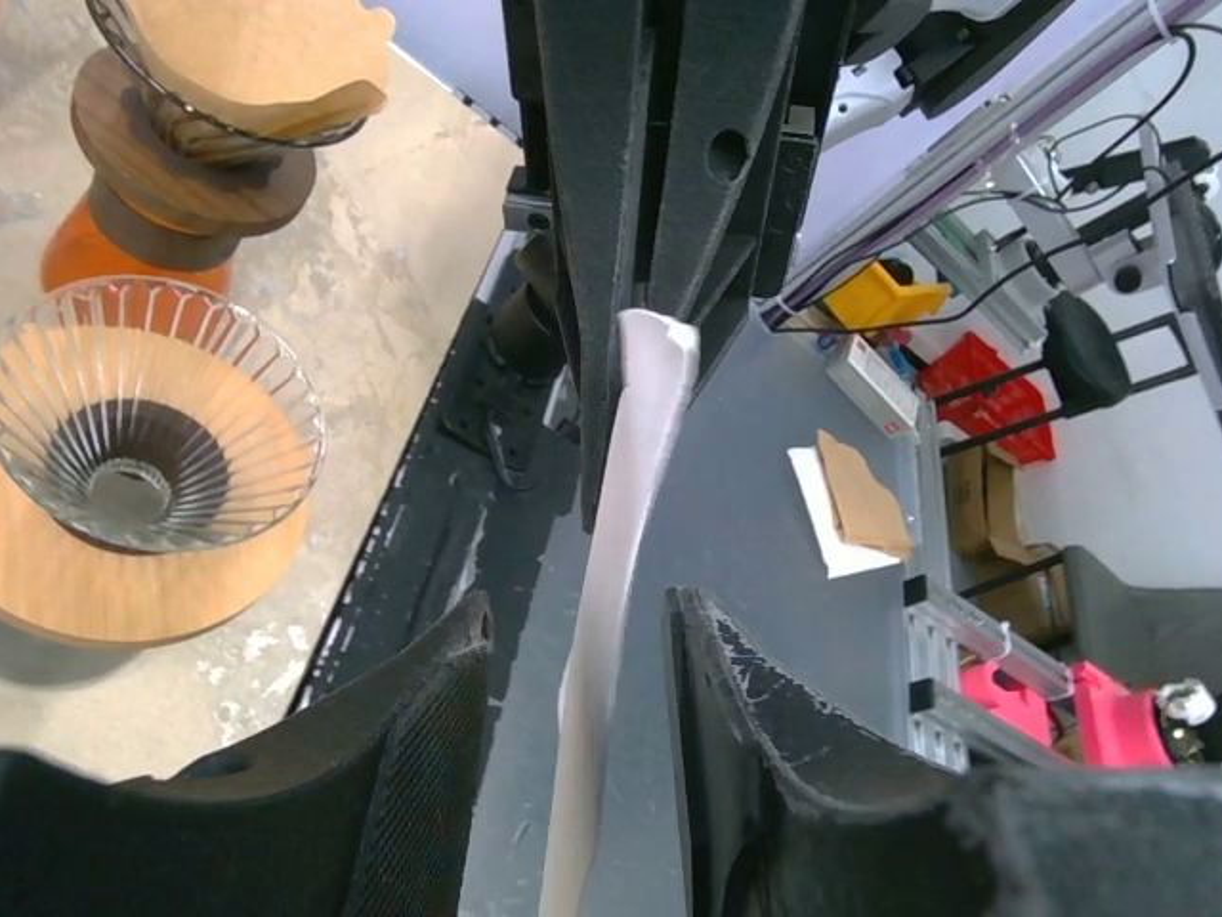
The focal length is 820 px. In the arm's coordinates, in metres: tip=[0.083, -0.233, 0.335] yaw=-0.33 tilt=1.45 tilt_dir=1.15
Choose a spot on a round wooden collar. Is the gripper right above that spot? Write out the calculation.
Round wooden collar: pixel (69, 591)
Spot straight below the gripper: (169, 847)
Offset right in the picture ≈ -0.075 m
Offset up in the picture ≈ 0.050 m
Picture right, in the arm's axes = (cos(yaw), sin(yaw)) = (cos(-0.33), sin(-0.33)) = (0.946, -0.324)
Picture up, in the arm's axes = (-sin(yaw), cos(yaw)) = (0.324, 0.946)
Move = offset right × picture right + offset up × picture up = -0.075 × (0.946, -0.324) + 0.050 × (0.324, 0.946) = (-0.055, 0.072) m
Goal = tip + move = (0.083, -0.233) + (-0.055, 0.072) = (0.028, -0.161) m
Distance to move = √((-0.055)² + 0.072²) = 0.091 m
Lined up (within 0.02 m)? 0.091 ≥ 0.02, so no
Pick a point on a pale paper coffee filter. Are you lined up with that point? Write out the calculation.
Pale paper coffee filter: pixel (272, 65)
Spot straight below the gripper: (169, 847)
Offset right in the picture ≈ -0.082 m, after correcting for the viewing angle (in raw pixels, the point is right of the landing spot)
Offset up in the picture ≈ 0.239 m
Picture right, in the arm's axes = (cos(yaw), sin(yaw)) = (cos(-0.33), sin(-0.33)) = (0.946, -0.324)
Picture up, in the arm's axes = (-sin(yaw), cos(yaw)) = (0.324, 0.946)
Move = offset right × picture right + offset up × picture up = -0.082 × (0.946, -0.324) + 0.239 × (0.324, 0.946) = (0.000, 0.253) m
Goal = tip + move = (0.083, -0.233) + (0.000, 0.253) = (0.083, 0.020) m
Distance to move = √(0.000² + 0.253²) = 0.253 m
Lined up (within 0.02 m)? 0.253 ≥ 0.02, so no
